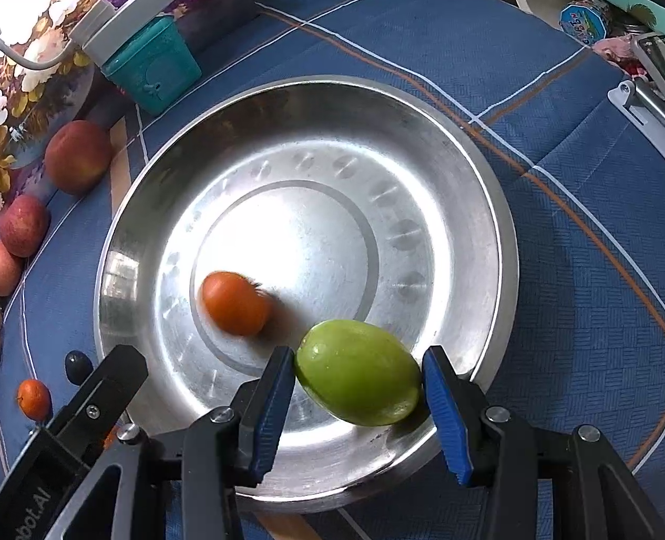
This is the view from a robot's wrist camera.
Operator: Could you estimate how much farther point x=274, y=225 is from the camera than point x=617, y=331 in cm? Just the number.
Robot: 7.1
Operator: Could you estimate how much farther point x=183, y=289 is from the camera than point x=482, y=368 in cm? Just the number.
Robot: 8.5
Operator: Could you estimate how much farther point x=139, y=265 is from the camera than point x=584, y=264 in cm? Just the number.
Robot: 5.8
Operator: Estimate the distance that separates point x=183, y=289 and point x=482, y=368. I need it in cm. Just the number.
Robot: 17.3
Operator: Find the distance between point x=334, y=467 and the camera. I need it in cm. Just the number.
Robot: 11.9
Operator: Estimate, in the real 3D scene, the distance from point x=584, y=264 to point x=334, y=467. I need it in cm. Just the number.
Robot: 15.9
